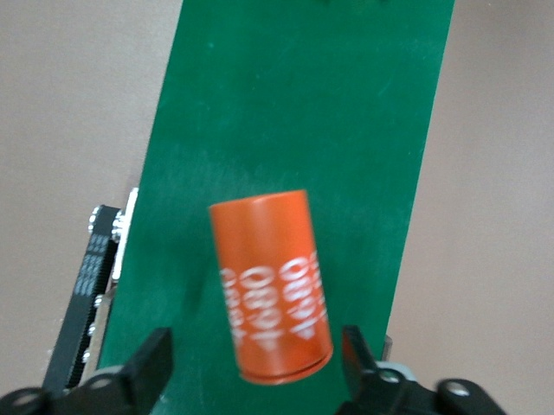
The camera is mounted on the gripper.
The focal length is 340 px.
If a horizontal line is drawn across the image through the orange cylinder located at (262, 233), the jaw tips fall below it.
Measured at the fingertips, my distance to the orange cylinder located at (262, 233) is 70 mm.
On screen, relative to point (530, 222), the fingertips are lower.
